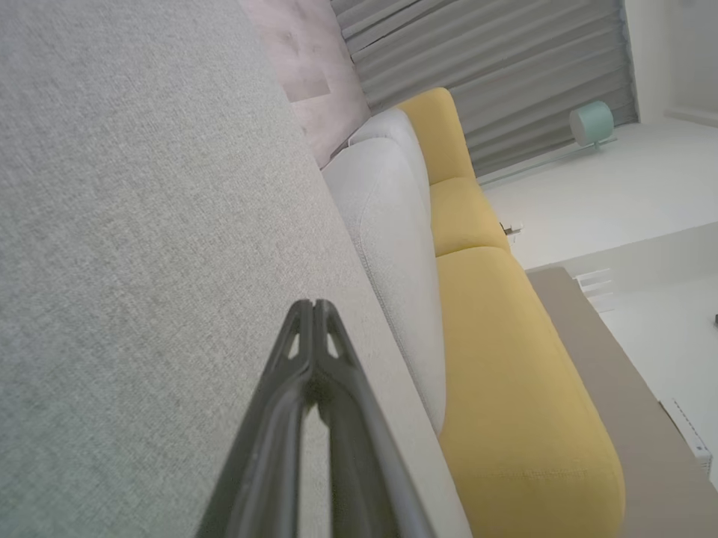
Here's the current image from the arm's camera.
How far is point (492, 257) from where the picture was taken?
Somewhere near 5.2 ft.
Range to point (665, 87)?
Estimated at 10.5 ft.
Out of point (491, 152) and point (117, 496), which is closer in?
I'd say point (117, 496).
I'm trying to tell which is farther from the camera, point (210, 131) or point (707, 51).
I'd go with point (707, 51).
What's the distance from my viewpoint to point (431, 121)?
Approximately 8.9 ft.
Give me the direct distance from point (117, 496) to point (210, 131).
I'd say 0.6 ft.
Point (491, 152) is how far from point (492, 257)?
It comes to 7.8 ft.
